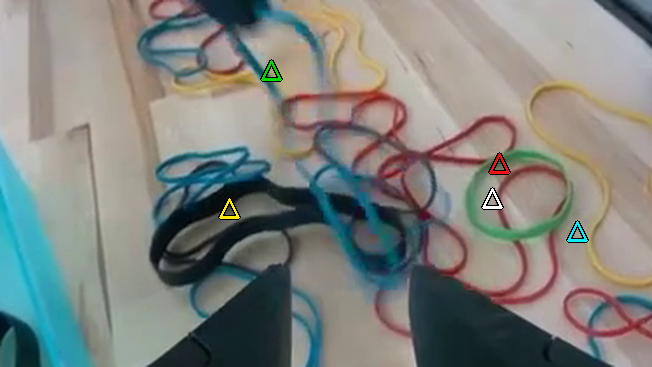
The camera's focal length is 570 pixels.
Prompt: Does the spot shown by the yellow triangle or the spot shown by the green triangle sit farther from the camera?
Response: The spot shown by the green triangle

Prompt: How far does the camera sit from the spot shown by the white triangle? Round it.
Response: 31 cm

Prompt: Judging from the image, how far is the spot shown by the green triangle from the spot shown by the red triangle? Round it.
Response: 17 cm

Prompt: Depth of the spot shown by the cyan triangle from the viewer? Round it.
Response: 29 cm

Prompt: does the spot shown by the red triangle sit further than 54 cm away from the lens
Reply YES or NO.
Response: NO

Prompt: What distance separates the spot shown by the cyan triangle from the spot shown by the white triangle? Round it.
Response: 5 cm

